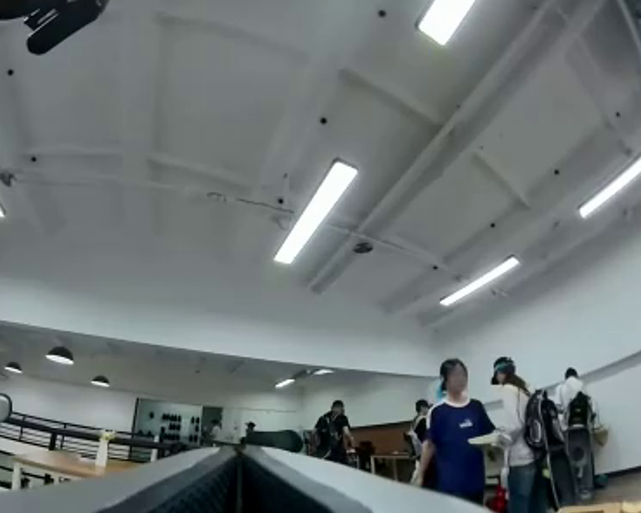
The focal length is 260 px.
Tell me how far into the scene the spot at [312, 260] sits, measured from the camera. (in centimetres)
approx. 402.8 cm

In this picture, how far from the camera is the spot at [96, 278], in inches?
approx. 102.3 in

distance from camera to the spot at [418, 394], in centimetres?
approx. 519.8 cm

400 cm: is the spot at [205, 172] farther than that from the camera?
no

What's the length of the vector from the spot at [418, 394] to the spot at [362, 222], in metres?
approx. 4.076 m

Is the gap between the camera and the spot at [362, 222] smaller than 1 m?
no

